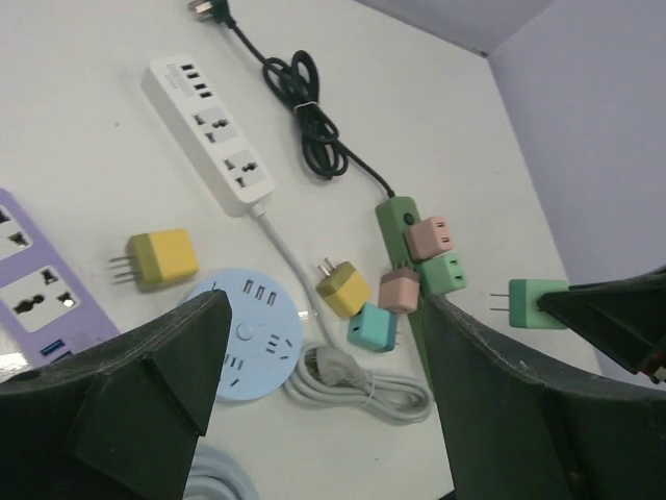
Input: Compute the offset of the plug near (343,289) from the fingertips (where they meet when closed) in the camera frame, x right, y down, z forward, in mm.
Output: (11, 19, 260)
